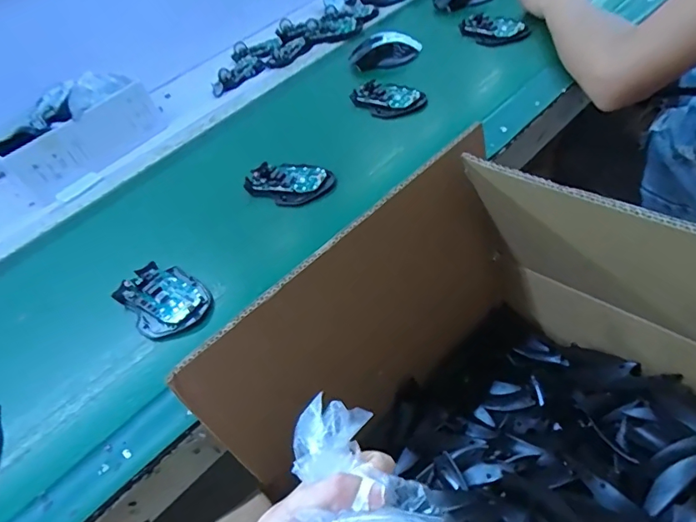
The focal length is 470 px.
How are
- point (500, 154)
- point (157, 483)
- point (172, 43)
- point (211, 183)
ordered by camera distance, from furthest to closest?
point (172, 43) > point (211, 183) > point (500, 154) > point (157, 483)

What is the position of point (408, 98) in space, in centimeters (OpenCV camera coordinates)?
(8.1, -22.1, 64.4)

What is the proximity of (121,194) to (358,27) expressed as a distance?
20.97 inches

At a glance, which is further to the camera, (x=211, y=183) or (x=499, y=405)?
(x=211, y=183)

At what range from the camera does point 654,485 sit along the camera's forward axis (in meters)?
0.408

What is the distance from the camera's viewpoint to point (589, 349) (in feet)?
1.718

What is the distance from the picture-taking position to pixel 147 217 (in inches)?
25.99

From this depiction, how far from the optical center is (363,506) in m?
0.259

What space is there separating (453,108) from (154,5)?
54.7 cm

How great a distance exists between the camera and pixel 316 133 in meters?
0.746

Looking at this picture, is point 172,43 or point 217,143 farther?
point 172,43

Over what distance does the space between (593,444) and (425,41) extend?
26.00 inches

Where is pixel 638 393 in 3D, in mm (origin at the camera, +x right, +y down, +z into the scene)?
(281, 128, 462)

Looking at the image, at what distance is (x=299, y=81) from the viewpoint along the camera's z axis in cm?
81.3

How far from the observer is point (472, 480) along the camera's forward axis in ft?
1.472

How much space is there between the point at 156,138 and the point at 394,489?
0.740 meters

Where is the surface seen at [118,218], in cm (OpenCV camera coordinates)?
(-32.5, -6.1, 66.3)

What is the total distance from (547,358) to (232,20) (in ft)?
3.161

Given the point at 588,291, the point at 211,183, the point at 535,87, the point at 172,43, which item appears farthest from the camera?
the point at 172,43

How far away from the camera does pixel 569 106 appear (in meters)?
0.598

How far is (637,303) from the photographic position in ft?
1.455

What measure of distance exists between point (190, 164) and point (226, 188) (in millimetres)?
106
